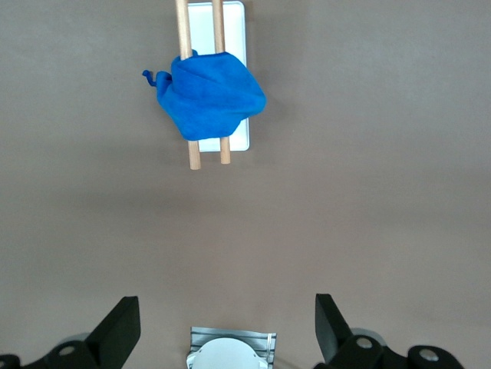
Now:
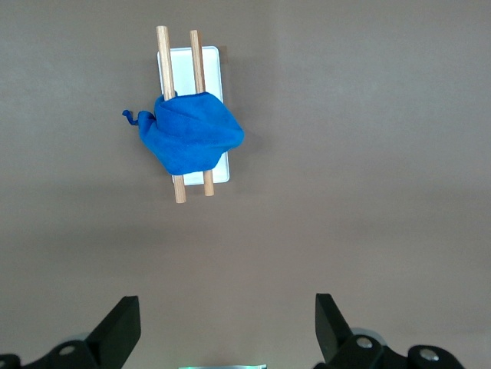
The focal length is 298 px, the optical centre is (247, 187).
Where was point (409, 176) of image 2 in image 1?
[446, 155]
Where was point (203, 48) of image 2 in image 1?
[226, 3]
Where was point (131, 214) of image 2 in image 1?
[149, 178]
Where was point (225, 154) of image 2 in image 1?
[246, 120]
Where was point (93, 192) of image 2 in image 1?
[114, 153]
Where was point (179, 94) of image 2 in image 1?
[197, 53]
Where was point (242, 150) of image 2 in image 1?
[264, 117]
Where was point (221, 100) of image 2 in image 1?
[243, 62]
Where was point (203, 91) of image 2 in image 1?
[223, 50]
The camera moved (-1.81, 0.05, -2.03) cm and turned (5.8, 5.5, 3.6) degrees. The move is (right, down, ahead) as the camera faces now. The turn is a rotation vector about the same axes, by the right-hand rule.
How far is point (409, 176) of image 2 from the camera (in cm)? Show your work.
Same point in image 1: (446, 155)
Lens distortion: small
With the camera's turn undone = (446, 155) rotated by (-5.8, -5.5, -3.6) degrees = (404, 175)
Parallax in x = 404 - 409 = -5 px, too small to triangulate
Depth by eye: about 58.7 cm
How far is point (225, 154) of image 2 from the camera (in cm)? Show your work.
Same point in image 1: (246, 120)
Lens distortion: small
With the camera's turn undone = (246, 120) rotated by (-5.8, -5.5, -3.6) degrees = (214, 152)
Parallax in x = 214 - 225 = -11 px
Pixels from centre = 214 - 247 = -33 px
Depth = (focal length * move right - pixels from centre * move ahead) / parallax = (298 * (-1.81) - (-33) * (-2.03)) / (-11) = (-539.38 - 66.99) / (-11) = -606.37 / (-11) = 55.1 cm
